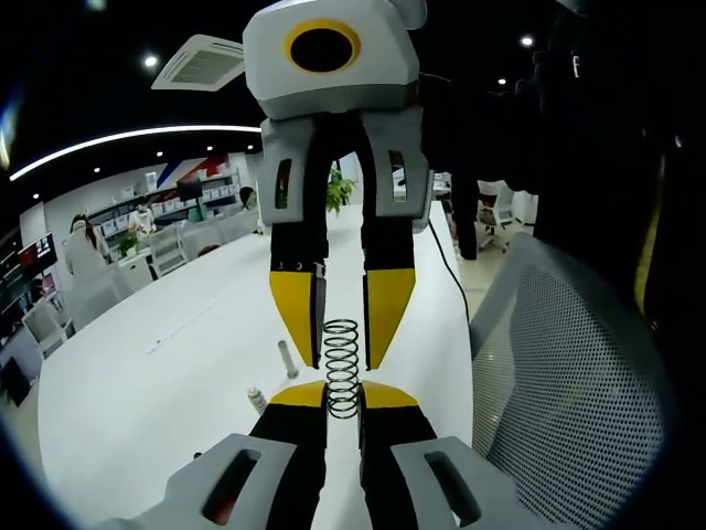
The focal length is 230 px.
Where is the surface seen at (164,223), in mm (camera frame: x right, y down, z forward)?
(-4100, -1139, 3935)

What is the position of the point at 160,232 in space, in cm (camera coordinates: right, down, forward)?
(-240.6, -54.0, 223.7)

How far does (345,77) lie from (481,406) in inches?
12.55

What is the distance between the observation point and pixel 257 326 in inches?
16.49

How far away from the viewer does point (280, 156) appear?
10.3cm

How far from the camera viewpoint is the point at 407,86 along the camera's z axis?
7.8 cm

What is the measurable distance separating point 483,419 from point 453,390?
0.054 meters

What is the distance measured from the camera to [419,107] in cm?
9.5

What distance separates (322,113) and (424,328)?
1.089 feet

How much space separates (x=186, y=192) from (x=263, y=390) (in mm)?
4216

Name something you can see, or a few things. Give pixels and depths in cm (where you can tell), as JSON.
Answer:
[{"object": "short metal pin", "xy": [286, 358], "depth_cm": 27.9}, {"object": "spring", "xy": [343, 370]}]

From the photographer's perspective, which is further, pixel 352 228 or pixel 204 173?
pixel 204 173

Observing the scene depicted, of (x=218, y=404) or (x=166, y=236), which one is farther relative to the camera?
(x=166, y=236)

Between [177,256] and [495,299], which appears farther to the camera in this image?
[177,256]

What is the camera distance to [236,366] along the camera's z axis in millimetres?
315

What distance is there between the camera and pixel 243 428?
20.9 cm

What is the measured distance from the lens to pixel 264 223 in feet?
0.341

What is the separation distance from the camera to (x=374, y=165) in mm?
99
